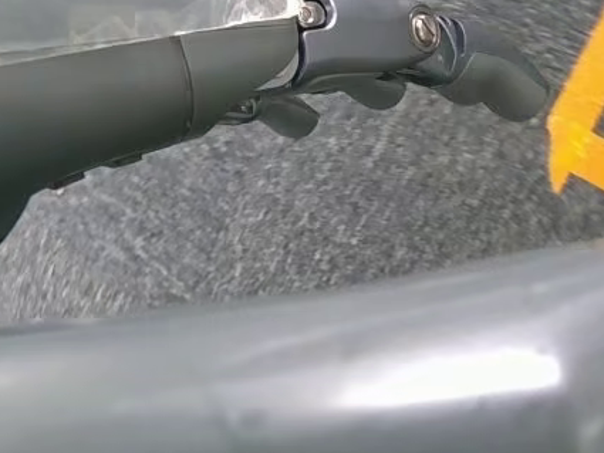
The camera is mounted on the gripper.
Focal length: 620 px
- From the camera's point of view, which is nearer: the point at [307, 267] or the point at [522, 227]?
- the point at [522, 227]
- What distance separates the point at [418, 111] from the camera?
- about 21.6 inches
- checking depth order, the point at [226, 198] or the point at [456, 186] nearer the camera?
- the point at [456, 186]
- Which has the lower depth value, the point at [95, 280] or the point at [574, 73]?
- the point at [574, 73]
